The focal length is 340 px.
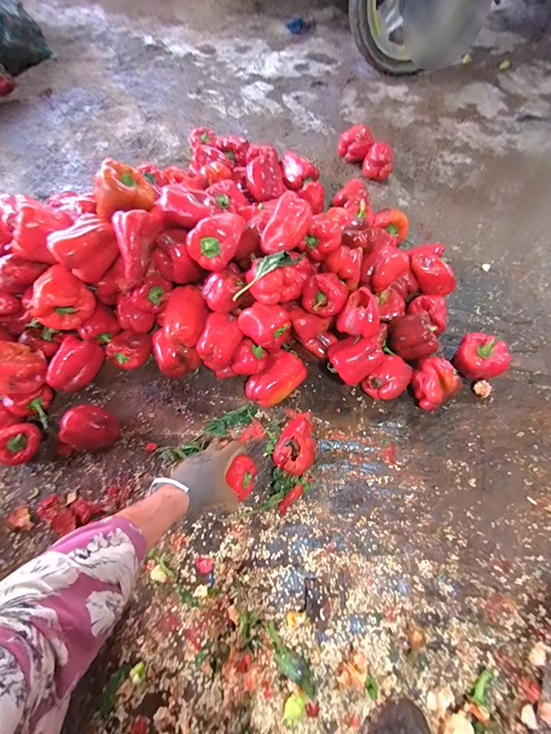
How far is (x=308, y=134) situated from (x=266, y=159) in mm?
395

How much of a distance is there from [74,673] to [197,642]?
1.056ft

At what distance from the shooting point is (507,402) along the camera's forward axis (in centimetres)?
67.6

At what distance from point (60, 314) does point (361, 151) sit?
86.4 cm

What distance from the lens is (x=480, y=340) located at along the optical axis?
66.5cm

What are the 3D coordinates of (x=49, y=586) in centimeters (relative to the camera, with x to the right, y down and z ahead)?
(-17.7, 17.2, 26.6)

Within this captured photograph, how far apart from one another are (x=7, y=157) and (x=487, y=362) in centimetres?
143.4

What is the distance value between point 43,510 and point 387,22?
5.238 feet

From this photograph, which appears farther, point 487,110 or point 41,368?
point 487,110

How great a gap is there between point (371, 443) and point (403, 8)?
1308 millimetres

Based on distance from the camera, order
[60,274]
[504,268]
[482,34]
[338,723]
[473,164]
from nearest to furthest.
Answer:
[338,723], [60,274], [504,268], [473,164], [482,34]

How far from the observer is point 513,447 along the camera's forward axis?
643 mm

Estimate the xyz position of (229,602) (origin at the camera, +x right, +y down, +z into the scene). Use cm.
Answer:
(-7.4, 37.8, 54.4)

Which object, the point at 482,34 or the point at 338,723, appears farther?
the point at 482,34

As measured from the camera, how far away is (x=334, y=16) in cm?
135.1

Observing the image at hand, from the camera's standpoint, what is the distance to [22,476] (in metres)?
0.636

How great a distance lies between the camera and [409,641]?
0.520 meters

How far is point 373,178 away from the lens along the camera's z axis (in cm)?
93.1

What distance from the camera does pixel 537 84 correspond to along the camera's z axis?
1128 mm

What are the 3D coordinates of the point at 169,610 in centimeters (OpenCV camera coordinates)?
(-16.9, 39.0, 54.3)

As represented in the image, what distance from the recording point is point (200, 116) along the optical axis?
1094 millimetres

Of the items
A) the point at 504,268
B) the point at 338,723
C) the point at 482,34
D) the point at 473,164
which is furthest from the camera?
the point at 482,34

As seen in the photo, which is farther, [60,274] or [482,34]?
[482,34]
